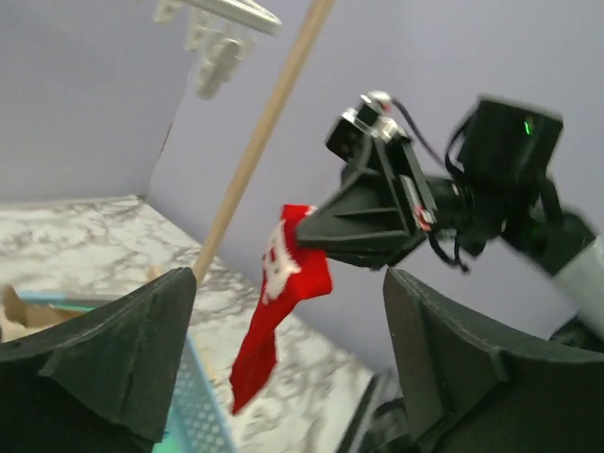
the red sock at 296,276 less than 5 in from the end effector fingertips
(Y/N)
Y
